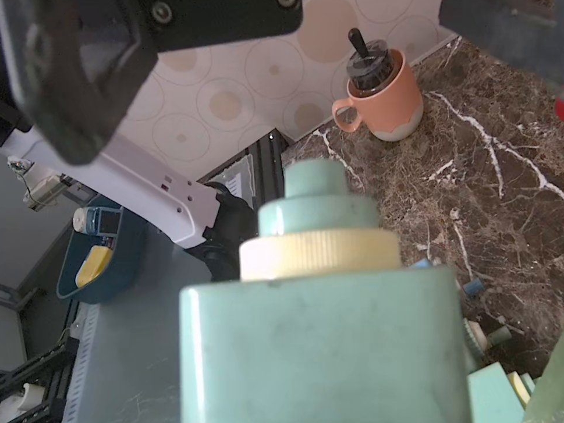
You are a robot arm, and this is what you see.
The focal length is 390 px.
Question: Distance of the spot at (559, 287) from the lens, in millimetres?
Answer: Around 347 millimetres.

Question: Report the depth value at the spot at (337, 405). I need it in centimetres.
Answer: The spot at (337, 405) sits about 6.2 centimetres away.

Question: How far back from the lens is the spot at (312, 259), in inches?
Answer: About 2.8 inches from the camera.

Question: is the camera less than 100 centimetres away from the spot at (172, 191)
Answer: Yes

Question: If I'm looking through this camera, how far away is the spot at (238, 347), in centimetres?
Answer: Somewhere near 6.7 centimetres.

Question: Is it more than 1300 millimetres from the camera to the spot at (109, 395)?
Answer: No

